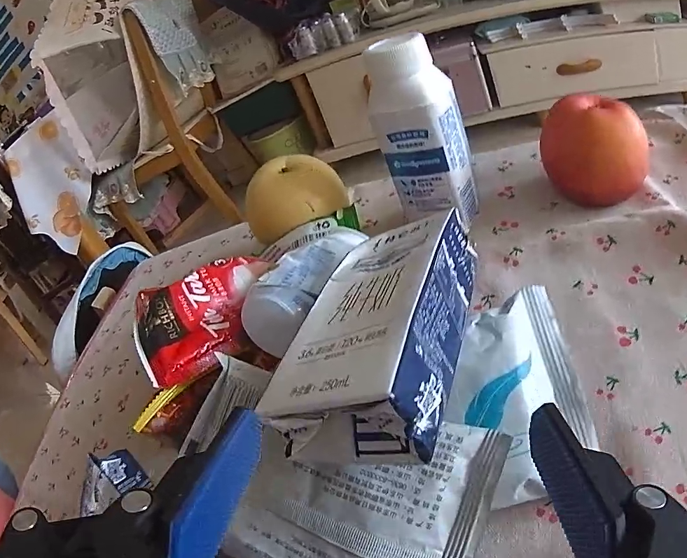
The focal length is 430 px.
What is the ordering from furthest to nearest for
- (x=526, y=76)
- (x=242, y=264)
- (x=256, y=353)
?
(x=526, y=76) > (x=242, y=264) > (x=256, y=353)

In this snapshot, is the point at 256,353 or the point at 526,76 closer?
the point at 256,353

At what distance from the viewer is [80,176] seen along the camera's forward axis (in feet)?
3.898

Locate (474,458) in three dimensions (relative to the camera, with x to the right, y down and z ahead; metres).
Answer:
(0.047, 0.066, 0.143)

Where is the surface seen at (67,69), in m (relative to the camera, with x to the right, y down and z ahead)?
(-0.898, -0.663, 1.045)

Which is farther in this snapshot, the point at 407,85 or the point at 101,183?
the point at 101,183

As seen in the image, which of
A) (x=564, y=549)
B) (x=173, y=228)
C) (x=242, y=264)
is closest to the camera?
(x=564, y=549)

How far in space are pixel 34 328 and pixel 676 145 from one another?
8.161 feet

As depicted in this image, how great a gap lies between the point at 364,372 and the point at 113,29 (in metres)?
1.359

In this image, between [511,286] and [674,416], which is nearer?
[674,416]

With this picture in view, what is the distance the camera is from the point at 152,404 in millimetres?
196

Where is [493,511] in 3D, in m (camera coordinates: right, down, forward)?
(0.058, 0.094, 0.148)

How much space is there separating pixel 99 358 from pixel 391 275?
356 mm

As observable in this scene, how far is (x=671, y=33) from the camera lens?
34.00 inches

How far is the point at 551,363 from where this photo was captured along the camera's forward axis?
0.164 metres

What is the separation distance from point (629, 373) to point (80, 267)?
1.632 meters

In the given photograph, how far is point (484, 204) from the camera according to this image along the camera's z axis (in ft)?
0.985

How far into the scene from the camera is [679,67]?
3.036ft

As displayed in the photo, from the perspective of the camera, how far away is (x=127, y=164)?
4.250 ft

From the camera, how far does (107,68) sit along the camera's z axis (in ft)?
3.927

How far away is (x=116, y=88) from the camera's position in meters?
1.219

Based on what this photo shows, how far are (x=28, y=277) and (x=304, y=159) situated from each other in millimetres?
1665

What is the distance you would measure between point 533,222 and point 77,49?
138.7 cm
